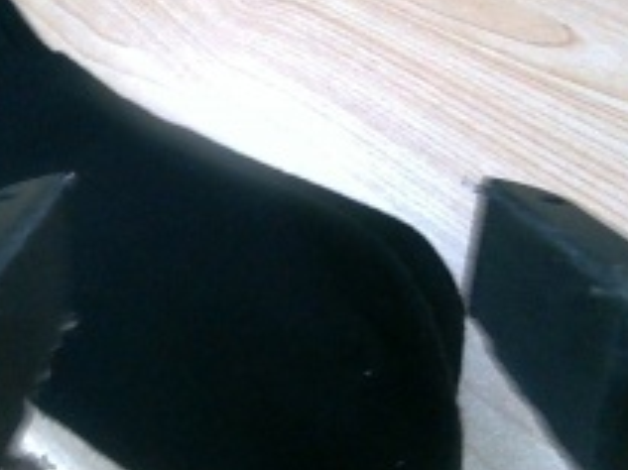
[request] Give me the range from the camera to the spot at x=337, y=102.
[reply] About 0.201 m
[request] what is distance of the spot at x=245, y=117 to the camera
[reply] About 0.198 m
[request] Would the spot at x=623, y=215 be more than 0.1 m from the camera in this shot? Reply YES or NO.
[reply] YES
[request] Along the viewing direction, how far away is the spot at x=263, y=185?
[reply] About 0.177 m
[request] which is deeper the spot at x=575, y=382 or the spot at x=480, y=459
[reply] The spot at x=480, y=459
[request] Is the spot at x=180, y=382 less than 0.08 m out from the lens? Reply YES or NO.
[reply] NO
